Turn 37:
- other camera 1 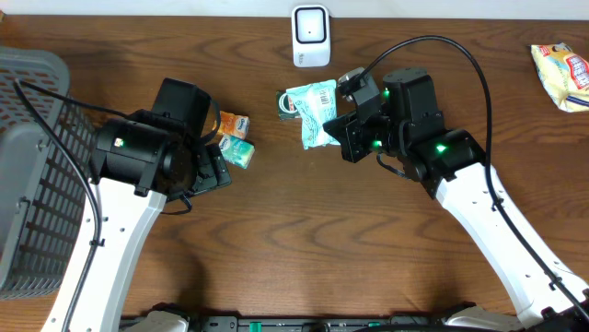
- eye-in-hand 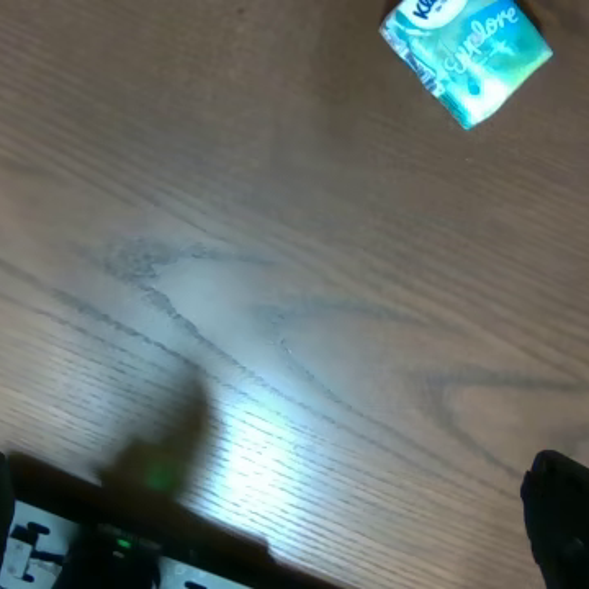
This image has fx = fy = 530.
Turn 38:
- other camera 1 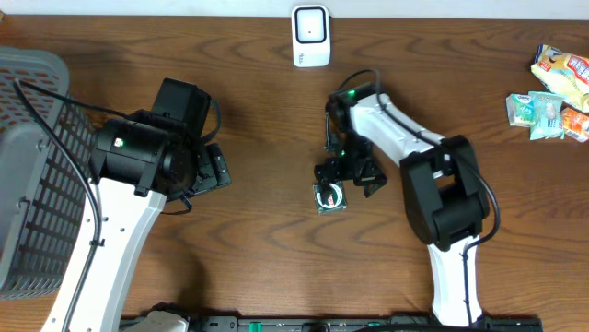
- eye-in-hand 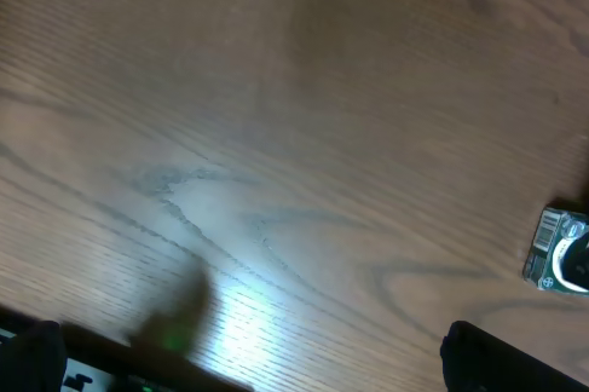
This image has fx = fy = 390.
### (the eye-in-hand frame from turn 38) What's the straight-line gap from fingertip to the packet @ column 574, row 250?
Roughly 32.5 centimetres.

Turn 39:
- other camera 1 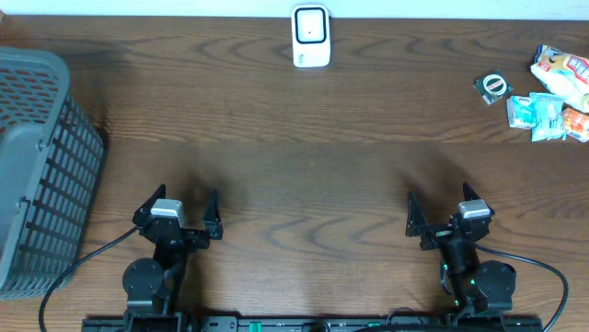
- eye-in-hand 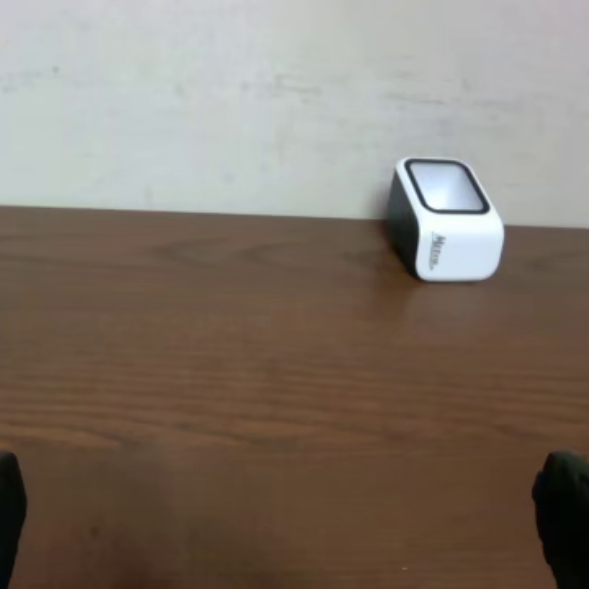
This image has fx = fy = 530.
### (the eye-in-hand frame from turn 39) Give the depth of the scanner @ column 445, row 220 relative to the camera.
Roughly 48.3 centimetres.

